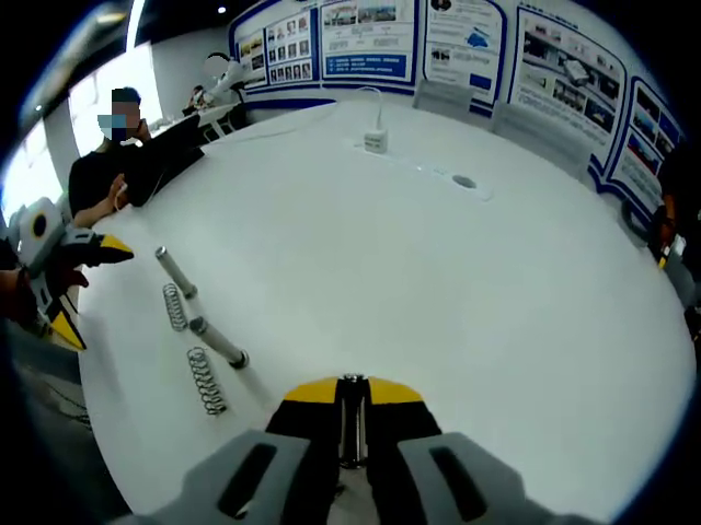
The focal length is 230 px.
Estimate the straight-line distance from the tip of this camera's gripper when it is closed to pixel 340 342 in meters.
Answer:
0.037

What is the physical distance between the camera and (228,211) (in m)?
0.267

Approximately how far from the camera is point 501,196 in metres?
0.303

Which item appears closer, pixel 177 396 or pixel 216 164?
pixel 177 396

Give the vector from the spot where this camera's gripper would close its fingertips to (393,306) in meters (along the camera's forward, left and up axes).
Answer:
(0.052, -0.027, 0.033)

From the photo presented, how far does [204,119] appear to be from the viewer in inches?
52.10

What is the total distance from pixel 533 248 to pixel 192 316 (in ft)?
1.253

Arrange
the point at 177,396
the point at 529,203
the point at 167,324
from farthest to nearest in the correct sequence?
the point at 529,203 > the point at 167,324 > the point at 177,396

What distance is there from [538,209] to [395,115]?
22.37 inches

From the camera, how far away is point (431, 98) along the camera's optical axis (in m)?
1.378

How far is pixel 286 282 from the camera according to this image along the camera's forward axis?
193 mm

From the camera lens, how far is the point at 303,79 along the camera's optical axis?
2.158 metres

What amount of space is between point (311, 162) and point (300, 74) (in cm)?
299.5

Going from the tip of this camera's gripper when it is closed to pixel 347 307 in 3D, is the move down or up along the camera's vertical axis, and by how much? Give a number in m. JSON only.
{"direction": "up", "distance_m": 0.032}

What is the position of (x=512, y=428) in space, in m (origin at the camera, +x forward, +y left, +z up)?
(0.107, -0.113, -0.114)

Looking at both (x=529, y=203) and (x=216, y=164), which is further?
(x=216, y=164)

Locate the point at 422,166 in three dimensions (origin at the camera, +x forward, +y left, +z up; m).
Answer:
(0.348, -0.113, 0.173)

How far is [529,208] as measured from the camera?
290mm

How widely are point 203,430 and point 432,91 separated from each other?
2085 millimetres

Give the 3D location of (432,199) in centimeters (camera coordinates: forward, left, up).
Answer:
(28.1, -10.1, 9.2)

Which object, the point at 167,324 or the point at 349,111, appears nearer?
the point at 167,324

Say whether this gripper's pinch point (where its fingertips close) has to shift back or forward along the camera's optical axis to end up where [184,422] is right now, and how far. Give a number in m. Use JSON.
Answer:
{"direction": "back", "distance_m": 0.019}

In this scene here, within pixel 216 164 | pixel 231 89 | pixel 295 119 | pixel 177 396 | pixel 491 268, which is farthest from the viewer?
pixel 231 89

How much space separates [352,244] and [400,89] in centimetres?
224.4

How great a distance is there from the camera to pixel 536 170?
1.419 feet

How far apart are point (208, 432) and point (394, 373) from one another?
14.1 cm

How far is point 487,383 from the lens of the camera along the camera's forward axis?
0.437ft
